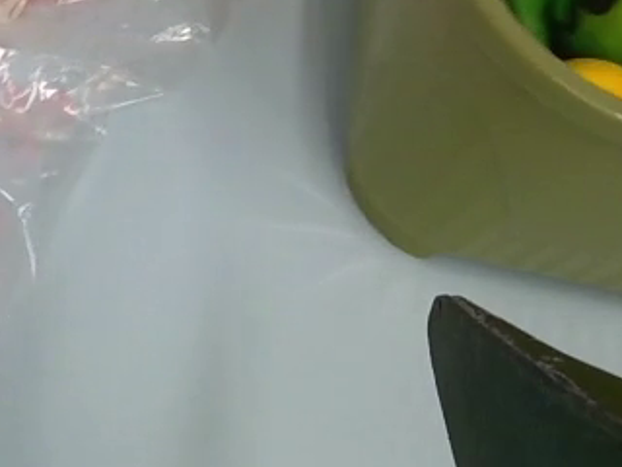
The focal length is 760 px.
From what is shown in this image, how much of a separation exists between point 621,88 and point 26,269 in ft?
0.861

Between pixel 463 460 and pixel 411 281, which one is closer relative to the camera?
pixel 463 460

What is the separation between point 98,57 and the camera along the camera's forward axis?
1.260ft

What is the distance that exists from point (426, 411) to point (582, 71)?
6.50 inches

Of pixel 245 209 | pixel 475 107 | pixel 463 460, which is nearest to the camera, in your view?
pixel 463 460

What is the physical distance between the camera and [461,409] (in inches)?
5.45

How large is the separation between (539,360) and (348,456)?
244 mm

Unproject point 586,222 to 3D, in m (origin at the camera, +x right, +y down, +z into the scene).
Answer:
(0.116, -0.005, 0.341)

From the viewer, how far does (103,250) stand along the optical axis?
347 mm

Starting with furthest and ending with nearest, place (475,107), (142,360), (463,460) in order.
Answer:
(142,360), (475,107), (463,460)

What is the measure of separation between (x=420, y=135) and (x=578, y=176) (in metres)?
0.065

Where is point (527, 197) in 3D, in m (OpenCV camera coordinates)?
(0.088, -0.016, 0.326)

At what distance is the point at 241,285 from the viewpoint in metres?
0.362

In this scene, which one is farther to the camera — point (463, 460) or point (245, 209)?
point (245, 209)

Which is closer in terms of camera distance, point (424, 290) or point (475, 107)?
point (475, 107)

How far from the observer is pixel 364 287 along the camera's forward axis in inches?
15.04

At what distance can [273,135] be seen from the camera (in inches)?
15.89

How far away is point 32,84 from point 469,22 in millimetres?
216

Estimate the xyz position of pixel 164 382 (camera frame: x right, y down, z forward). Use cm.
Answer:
(-6.5, 6.5, 33.2)

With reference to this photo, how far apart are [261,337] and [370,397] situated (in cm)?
5.8

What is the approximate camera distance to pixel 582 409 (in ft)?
0.316

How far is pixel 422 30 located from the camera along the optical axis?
0.305 m

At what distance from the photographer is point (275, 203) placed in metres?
0.386
